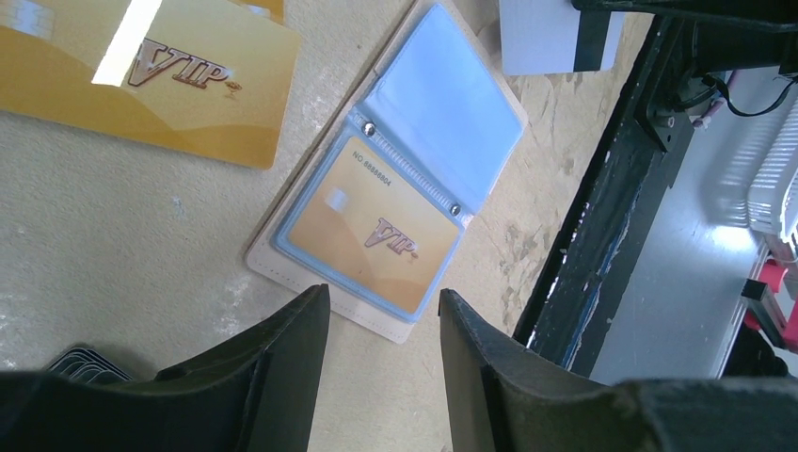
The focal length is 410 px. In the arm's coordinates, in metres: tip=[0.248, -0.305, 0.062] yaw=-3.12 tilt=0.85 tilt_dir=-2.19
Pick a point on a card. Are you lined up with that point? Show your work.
Card: pixel (370, 228)
Where the gripper would land if lowered straight down: (331, 266)
Error right in the image ~ 0.019 m
Error up in the image ~ 0.016 m
Image right, in the arm's axes = (cos(yaw), sin(yaw)) = (cos(-3.12), sin(-3.12)) = (-1.000, -0.022)
Image up, in the arm's axes = (-sin(yaw), cos(yaw)) = (0.022, -1.000)
Move = error right * image right + error up * image up = 0.019 * (-1.000, -0.022) + 0.016 * (0.022, -1.000) = (-0.019, -0.016) m
Target = tip + move = (0.248, -0.305) + (-0.019, -0.016) = (0.229, -0.321) m
Distance to move = sqrt((-0.019)**2 + (-0.016)**2) = 0.025 m
Lined up (within 0.02 m)? 0.025 >= 0.02, so no
